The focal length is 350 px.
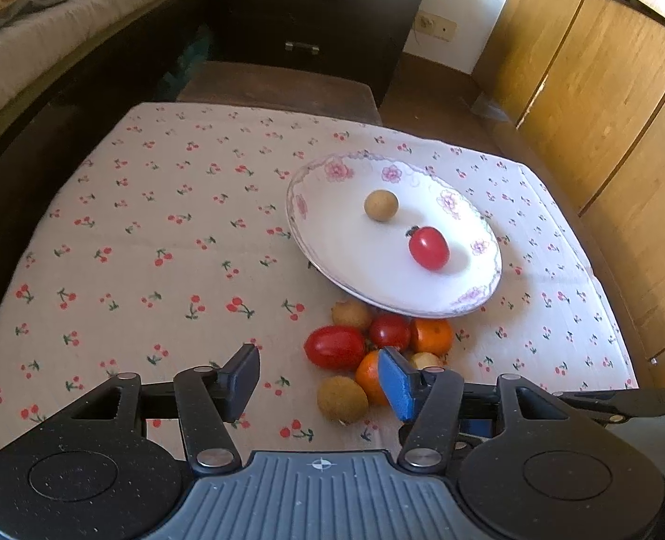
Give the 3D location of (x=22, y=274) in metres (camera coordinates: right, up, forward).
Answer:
(-0.225, -0.003, 0.183)

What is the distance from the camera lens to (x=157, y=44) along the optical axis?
0.466 meters

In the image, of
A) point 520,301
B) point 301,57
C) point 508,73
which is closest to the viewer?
point 520,301

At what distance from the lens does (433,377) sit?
0.101 meters

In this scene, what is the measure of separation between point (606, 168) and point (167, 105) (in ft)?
3.064

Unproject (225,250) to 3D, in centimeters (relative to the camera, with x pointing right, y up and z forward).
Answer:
(-7.9, 1.5, 25.2)

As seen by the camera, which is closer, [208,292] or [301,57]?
[208,292]

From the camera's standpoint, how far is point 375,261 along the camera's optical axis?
0.277 metres

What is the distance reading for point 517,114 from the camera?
0.993m

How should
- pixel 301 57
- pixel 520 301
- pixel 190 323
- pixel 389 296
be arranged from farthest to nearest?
1. pixel 301 57
2. pixel 520 301
3. pixel 389 296
4. pixel 190 323

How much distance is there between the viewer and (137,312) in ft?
0.661

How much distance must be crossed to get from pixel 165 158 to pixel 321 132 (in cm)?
18.3

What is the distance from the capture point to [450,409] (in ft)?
0.254

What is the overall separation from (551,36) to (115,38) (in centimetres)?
115.8

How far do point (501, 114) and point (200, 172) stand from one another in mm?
1174

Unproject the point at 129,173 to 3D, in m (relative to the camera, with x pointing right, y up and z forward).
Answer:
(-0.186, 0.089, 0.276)

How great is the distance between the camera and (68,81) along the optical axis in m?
0.253

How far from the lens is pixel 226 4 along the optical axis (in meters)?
0.691

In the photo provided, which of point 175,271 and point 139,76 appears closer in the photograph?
point 175,271

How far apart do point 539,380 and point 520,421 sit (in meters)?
0.234

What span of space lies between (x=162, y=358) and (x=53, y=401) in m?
0.078

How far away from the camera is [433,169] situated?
0.409 metres

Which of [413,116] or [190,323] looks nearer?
[190,323]
